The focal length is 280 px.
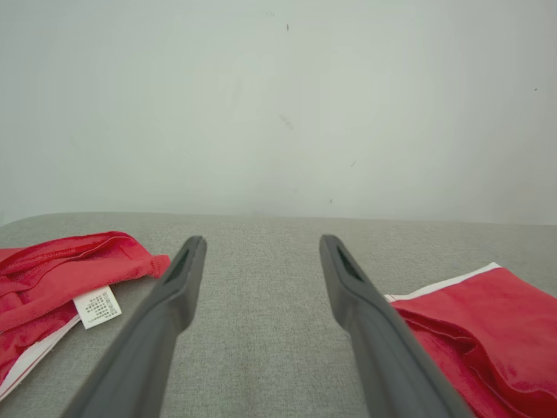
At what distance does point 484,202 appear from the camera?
29.96 inches

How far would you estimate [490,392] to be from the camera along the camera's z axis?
0.542ft

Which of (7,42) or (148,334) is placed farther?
(7,42)

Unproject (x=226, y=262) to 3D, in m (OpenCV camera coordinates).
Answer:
(-0.052, 0.055, 0.284)

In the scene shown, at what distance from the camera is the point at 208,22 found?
0.486 meters

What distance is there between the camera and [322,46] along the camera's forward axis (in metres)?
0.533

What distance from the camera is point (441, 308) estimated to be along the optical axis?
0.721ft

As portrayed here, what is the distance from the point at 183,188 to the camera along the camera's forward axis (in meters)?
0.614

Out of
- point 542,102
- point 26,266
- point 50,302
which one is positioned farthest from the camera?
point 542,102

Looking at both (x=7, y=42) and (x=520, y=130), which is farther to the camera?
(x=520, y=130)

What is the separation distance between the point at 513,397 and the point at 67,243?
0.348 meters

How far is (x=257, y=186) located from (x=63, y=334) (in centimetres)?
49.1

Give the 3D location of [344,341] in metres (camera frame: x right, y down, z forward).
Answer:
(0.050, 0.101, 0.215)

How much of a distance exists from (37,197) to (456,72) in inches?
35.72

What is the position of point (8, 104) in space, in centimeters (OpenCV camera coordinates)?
(-49.8, -19.6, 48.2)

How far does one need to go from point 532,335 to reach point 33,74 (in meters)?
0.740

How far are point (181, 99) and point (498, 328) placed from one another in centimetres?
55.2

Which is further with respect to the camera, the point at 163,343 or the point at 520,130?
the point at 520,130

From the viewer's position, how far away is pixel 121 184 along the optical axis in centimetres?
58.7

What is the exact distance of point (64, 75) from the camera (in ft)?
1.578

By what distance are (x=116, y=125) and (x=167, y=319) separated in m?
0.574

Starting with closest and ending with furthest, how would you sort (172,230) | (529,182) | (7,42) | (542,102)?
(172,230)
(7,42)
(542,102)
(529,182)

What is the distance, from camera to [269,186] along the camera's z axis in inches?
25.39
